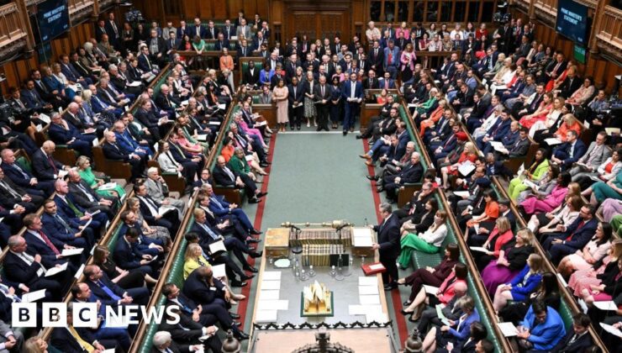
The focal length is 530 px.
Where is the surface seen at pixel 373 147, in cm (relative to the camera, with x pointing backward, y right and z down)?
(-1097, 129, -60)

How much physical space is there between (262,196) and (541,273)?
528 cm

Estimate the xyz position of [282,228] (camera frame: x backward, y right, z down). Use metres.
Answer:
(-7.79, -0.42, 0.76)

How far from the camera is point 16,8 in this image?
32.9 feet

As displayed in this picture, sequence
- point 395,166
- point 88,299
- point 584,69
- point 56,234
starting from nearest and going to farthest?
point 88,299 → point 56,234 → point 395,166 → point 584,69

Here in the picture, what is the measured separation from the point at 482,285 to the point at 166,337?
11.2ft

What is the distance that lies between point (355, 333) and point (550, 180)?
4.29 meters

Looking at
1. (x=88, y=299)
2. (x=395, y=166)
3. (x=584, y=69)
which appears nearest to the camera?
(x=88, y=299)

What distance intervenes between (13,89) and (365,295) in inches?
318

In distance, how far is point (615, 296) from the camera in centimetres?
582

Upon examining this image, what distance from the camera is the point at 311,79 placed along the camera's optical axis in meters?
12.9

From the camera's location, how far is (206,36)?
16625 mm

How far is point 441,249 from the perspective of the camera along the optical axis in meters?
7.54

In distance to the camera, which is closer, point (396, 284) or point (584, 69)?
point (396, 284)

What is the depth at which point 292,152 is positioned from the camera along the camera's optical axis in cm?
1189

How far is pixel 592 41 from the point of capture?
424 inches

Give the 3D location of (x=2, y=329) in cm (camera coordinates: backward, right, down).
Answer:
(-535, -310, 153)

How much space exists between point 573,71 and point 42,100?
11.4m

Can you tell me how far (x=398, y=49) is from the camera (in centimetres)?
1515

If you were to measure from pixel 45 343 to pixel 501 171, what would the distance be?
733cm

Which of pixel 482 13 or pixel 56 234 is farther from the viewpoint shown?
pixel 482 13

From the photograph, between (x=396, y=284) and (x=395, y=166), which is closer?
(x=396, y=284)

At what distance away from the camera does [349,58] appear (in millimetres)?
13812
